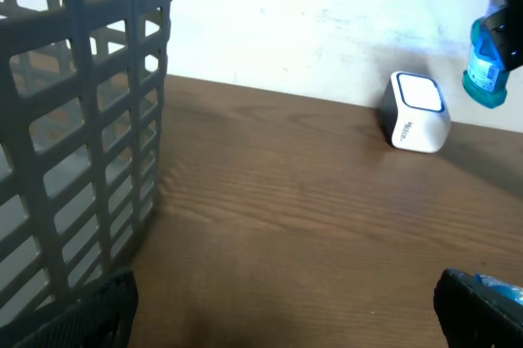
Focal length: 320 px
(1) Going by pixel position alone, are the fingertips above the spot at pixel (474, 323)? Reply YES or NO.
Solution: YES.
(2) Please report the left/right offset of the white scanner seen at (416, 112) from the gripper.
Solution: Should be 19.6 centimeters to the right.
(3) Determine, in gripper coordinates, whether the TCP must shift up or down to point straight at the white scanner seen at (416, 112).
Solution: Move down.
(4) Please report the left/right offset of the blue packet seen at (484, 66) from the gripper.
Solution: Should be 23.9 centimeters to the right.
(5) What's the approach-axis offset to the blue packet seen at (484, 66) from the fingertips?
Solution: 32.2 centimeters in the pointing direction.
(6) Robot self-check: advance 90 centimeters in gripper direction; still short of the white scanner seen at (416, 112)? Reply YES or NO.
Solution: NO
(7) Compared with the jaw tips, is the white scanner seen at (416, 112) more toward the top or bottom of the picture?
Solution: The white scanner seen at (416, 112) is nearer the top of the picture than the jaw tips.
